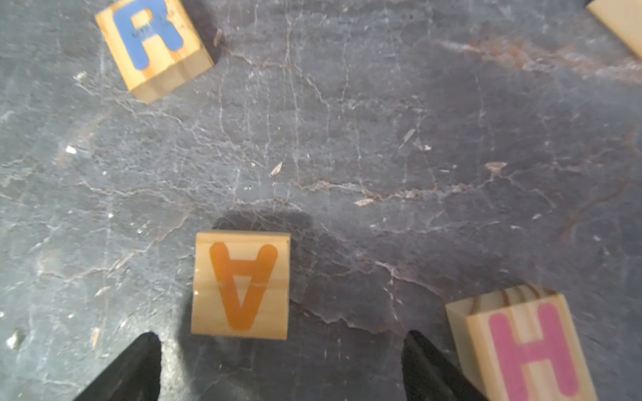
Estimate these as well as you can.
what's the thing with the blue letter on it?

it's a small wooden letter block.

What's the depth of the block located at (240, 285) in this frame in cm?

9.5 cm.

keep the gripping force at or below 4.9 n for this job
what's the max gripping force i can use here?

the gripping force can go up to 4.9 n.

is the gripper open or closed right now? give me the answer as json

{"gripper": "open"}

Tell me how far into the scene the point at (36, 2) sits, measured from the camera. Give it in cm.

10.9 cm.

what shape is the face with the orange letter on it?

it's roughly square.

